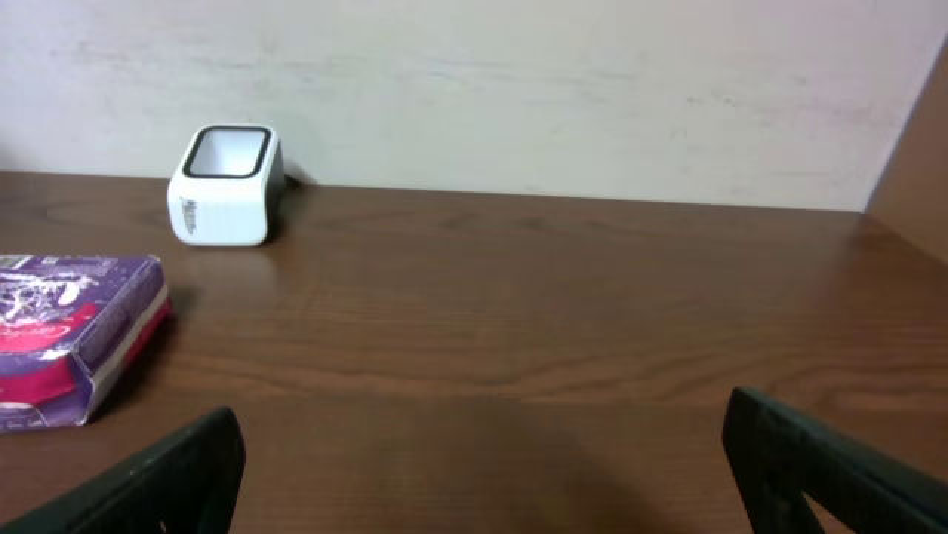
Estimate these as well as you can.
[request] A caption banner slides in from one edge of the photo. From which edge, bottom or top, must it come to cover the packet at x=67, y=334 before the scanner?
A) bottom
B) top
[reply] A)
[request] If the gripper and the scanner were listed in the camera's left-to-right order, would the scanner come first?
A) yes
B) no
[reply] A)
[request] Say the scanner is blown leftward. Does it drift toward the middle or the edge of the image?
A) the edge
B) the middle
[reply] A)
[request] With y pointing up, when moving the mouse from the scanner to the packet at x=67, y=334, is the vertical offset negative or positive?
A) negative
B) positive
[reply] A)
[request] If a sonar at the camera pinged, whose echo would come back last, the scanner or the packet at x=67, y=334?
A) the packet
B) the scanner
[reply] B)
